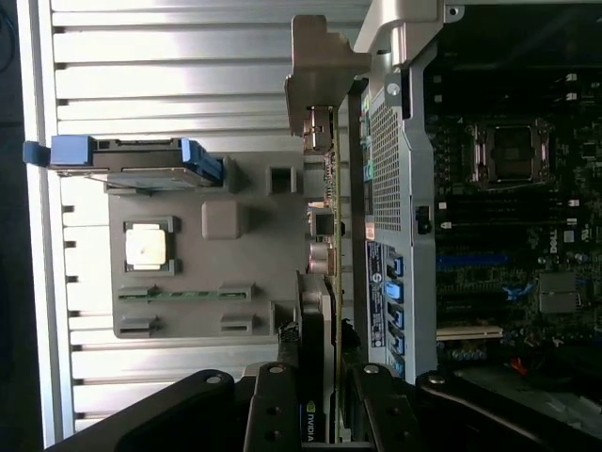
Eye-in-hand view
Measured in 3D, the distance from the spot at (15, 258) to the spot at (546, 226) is 1580 mm.
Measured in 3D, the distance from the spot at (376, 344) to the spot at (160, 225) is 273 mm.
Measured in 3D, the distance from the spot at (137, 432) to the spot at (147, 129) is 400 mm.
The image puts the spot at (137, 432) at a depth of 77 mm.
